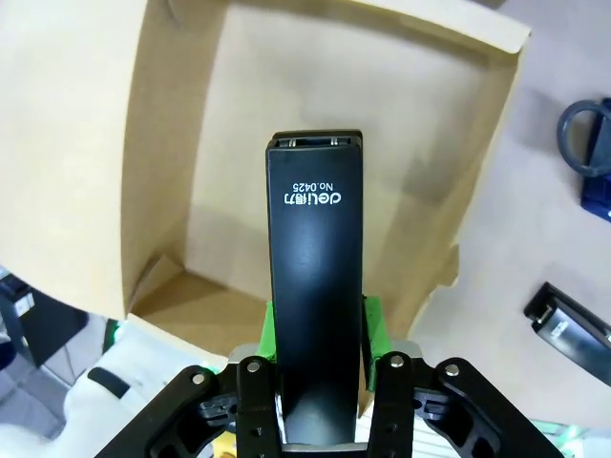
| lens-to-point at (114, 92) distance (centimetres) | 16.1 |
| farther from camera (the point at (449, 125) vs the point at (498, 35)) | point at (449, 125) |
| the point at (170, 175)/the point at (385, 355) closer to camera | point at (385, 355) |
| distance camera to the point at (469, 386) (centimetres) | 8.7 |
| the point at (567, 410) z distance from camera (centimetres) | 26.6 |
